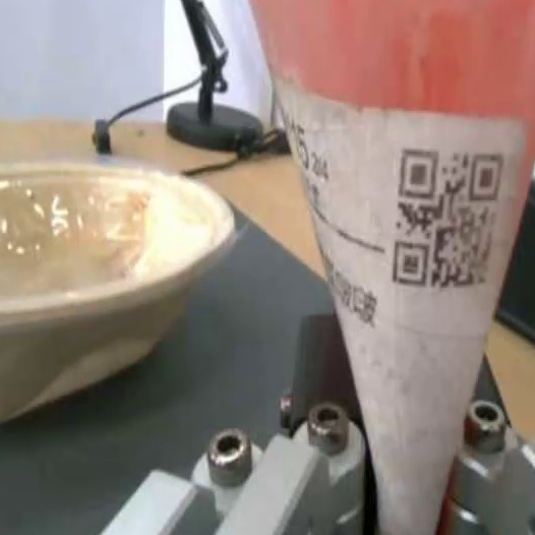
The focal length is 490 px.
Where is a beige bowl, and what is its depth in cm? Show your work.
Pixel: (7, 284)
Edge pixels: (38, 163), (38, 404)
Size in pixels = 404 - 163 = 241 px
Real size ≈ 13.2 cm
Distance from the camera = focal length × real size / size in pixels = 490 × 13.2 / 241 = 26.8 cm
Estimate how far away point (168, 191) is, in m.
0.318
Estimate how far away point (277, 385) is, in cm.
27.5
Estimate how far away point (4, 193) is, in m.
0.288
